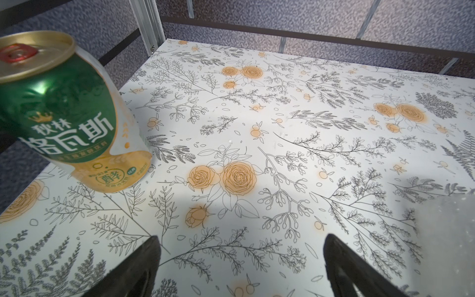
Query: Fingertips to the green can, what's the distance? Give it in mm.
Result: Close to 123 mm.
